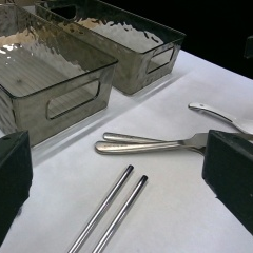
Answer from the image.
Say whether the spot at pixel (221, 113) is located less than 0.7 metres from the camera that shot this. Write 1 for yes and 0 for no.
1
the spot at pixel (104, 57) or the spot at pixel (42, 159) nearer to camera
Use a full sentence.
Between the spot at pixel (104, 57) and the spot at pixel (42, 159), the one that comes first in depth is the spot at pixel (42, 159).
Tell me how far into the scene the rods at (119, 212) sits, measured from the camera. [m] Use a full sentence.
The rods at (119, 212) lie at roughly 0.226 metres from the camera.
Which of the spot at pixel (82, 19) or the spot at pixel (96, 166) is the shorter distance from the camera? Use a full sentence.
Of the spot at pixel (82, 19) and the spot at pixel (96, 166), the lower depth value goes to the spot at pixel (96, 166).
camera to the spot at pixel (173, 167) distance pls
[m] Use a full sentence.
From the lens, the spot at pixel (173, 167) is about 0.288 metres away.
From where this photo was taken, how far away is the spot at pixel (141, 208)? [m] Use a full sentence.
The distance between the lens and the spot at pixel (141, 208) is 0.236 metres.
